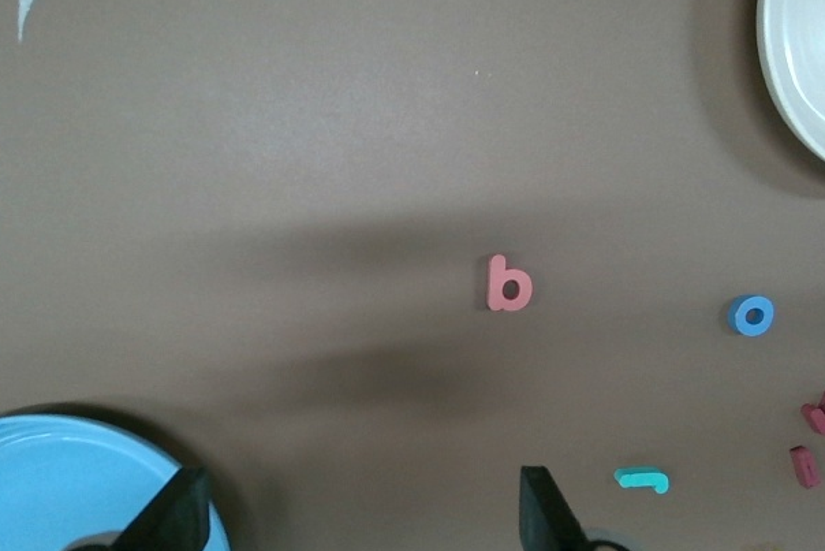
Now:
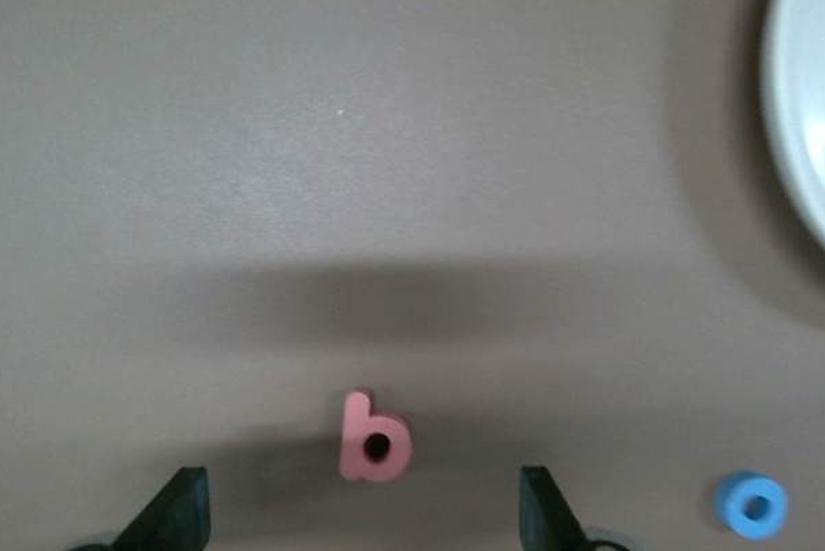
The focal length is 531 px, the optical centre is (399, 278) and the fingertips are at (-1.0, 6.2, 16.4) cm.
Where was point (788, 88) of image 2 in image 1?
[774, 26]
